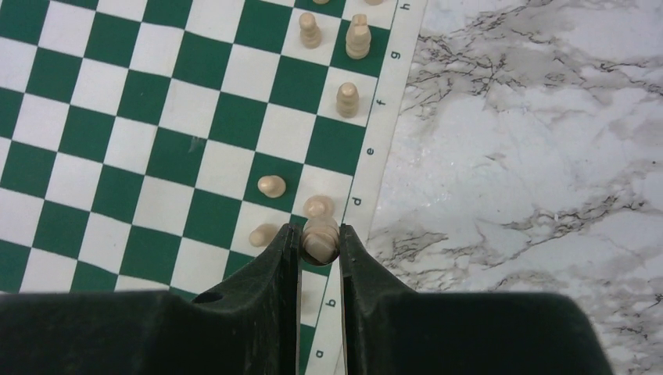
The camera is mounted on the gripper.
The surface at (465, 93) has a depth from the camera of 24.5 centimetres.
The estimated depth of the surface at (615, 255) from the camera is 23.7 centimetres.
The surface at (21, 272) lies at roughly 25.1 centimetres from the camera.
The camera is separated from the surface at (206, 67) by 25.1 centimetres.
